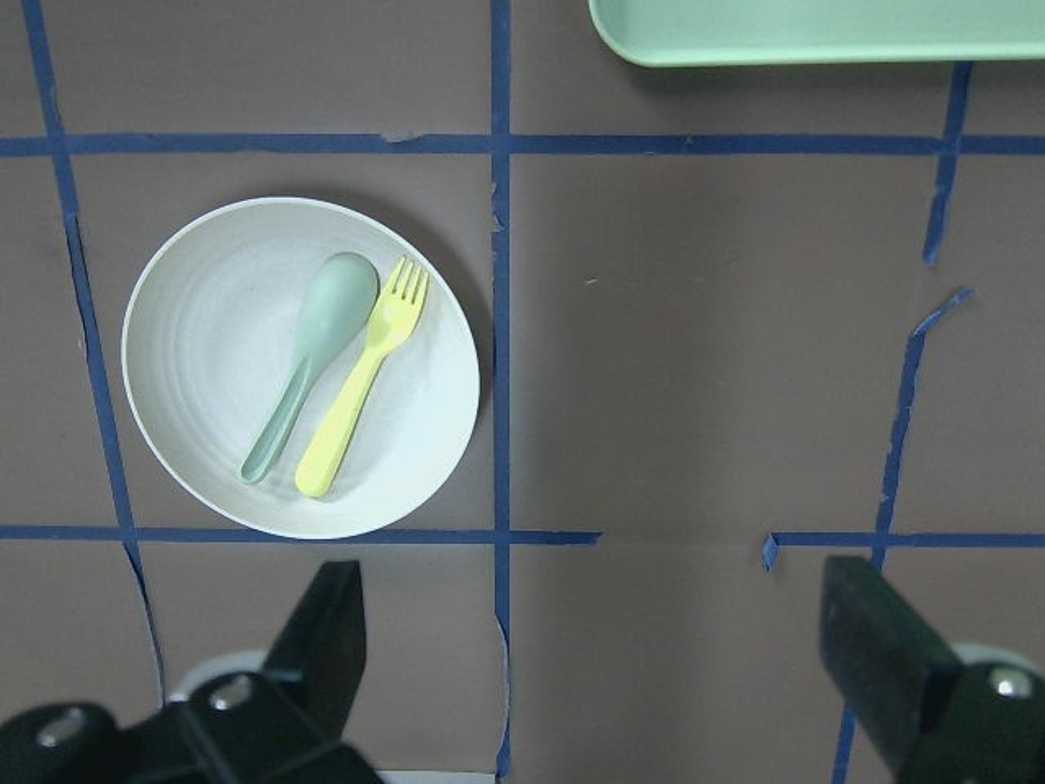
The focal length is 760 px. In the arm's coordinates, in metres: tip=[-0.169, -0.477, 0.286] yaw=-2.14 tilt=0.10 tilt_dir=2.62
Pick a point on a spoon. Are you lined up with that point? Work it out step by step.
Spoon: pixel (343, 289)
Spot straight below the gripper: (564, 302)
Error right in the image ≈ -0.120 m
Error up in the image ≈ 0.012 m
Image right, in the arm's axes = (cos(yaw), sin(yaw)) = (cos(-2.14), sin(-2.14)) = (-0.539, -0.842)
Image up, in the arm's axes = (-sin(yaw), cos(yaw)) = (0.842, -0.539)
Move = error right × image right + error up × image up = -0.120 × (-0.539, -0.842) + 0.012 × (0.842, -0.539) = (0.075, 0.095) m
New position = tip + move = (-0.169, -0.477) + (0.075, 0.095) = (-0.094, -0.382) m
Length of the move = √(0.075² + 0.095²) = 0.121 m
Lined up (within 0.02 m)? 0.121 ≥ 0.02, so no
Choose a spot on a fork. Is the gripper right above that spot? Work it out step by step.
Fork: pixel (400, 301)
Spot straight below the gripper: (564, 302)
Error right in the image ≈ -0.091 m
Error up in the image ≈ 0.005 m
Image right, in the arm's axes = (cos(yaw), sin(yaw)) = (cos(-2.14), sin(-2.14)) = (-0.539, -0.842)
Image up, in the arm's axes = (-sin(yaw), cos(yaw)) = (0.842, -0.539)
Move = error right × image right + error up × image up = -0.091 × (-0.539, -0.842) + 0.005 × (0.842, -0.539) = (0.053, 0.074) m
New position = tip + move = (-0.169, -0.477) + (0.053, 0.074) = (-0.116, -0.403) m
Length of the move = √(0.053² + 0.074²) = 0.091 m
Lined up (within 0.02 m)? 0.091 ≥ 0.02, so no
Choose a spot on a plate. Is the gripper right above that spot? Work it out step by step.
Plate: pixel (216, 301)
Spot straight below the gripper: (564, 302)
Error right in the image ≈ -0.198 m
Error up in the image ≈ 0.005 m
Image right, in the arm's axes = (cos(yaw), sin(yaw)) = (cos(-2.14), sin(-2.14)) = (-0.539, -0.842)
Image up, in the arm's axes = (-sin(yaw), cos(yaw)) = (0.842, -0.539)
Move = error right × image right + error up × image up = -0.198 × (-0.539, -0.842) + 0.005 × (0.842, -0.539) = (0.111, 0.164) m
New position = tip + move = (-0.169, -0.477) + (0.111, 0.164) = (-0.058, -0.313) m
Length of the move = √(0.111² + 0.164²) = 0.198 m
Lined up (within 0.02 m)? 0.198 ≥ 0.02, so no
